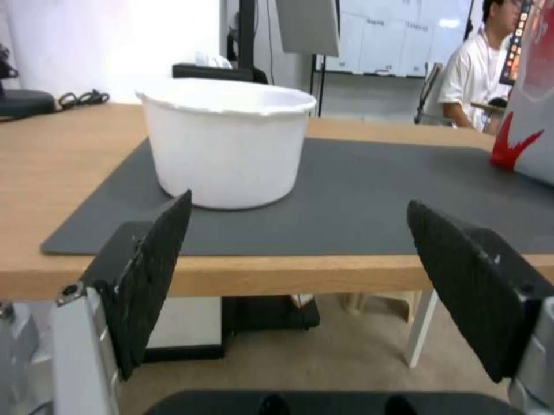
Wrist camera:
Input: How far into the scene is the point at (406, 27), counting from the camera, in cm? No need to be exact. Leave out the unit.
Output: 290
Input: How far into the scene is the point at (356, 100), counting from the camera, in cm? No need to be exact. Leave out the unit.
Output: 322
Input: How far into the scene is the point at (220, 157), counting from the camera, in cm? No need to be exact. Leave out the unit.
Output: 31
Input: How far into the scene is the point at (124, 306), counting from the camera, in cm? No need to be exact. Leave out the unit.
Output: 8
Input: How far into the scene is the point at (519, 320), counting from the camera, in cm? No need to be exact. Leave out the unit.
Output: 7
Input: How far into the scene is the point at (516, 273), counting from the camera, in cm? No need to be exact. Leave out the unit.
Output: 8
